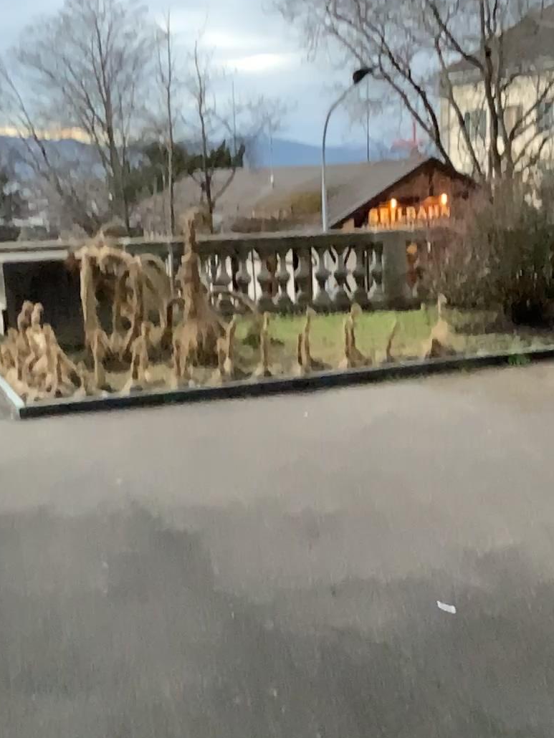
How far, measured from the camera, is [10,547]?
5023 millimetres

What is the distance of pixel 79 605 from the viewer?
13.9 feet

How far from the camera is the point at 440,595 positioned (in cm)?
421

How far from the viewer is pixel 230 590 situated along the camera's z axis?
438cm

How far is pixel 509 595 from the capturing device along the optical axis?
417cm
